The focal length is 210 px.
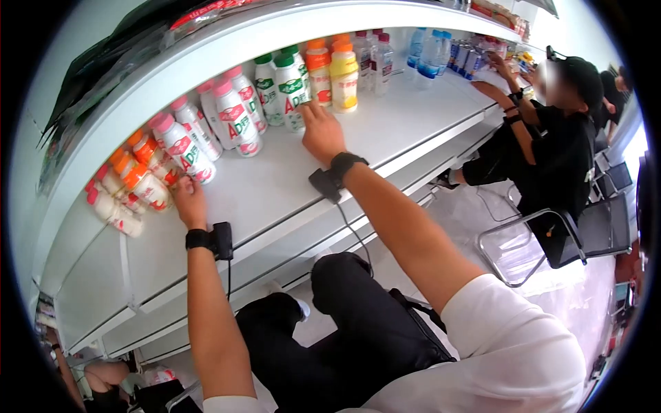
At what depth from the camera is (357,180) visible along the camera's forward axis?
358 mm

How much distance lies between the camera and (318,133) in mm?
396

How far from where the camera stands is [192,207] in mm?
356

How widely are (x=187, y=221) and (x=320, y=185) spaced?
0.907 feet

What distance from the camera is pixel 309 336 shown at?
1.002 metres

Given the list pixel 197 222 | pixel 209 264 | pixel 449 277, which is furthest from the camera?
pixel 197 222

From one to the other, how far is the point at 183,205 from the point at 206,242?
0.108m

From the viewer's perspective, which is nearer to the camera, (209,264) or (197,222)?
(209,264)

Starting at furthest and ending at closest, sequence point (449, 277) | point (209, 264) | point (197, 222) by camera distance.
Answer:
point (197, 222) > point (209, 264) > point (449, 277)

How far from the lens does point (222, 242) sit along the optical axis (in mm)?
339

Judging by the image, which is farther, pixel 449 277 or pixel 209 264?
pixel 209 264

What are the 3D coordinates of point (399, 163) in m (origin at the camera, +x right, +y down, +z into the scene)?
(0.169, -0.098, 0.494)

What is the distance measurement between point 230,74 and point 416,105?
0.564 metres

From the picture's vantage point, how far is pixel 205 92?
1.113 feet

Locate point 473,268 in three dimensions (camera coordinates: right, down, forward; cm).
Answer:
(17.6, 8.0, 20.8)

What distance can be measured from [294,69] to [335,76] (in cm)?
11.3

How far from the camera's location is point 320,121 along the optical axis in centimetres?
39.2

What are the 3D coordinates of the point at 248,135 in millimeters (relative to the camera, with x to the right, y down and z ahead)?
(-174, -145, 412)

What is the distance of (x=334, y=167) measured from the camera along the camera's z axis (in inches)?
14.78

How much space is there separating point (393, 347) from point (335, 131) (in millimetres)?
484

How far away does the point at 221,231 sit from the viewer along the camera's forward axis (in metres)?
0.345

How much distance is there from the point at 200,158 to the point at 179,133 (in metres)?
0.080
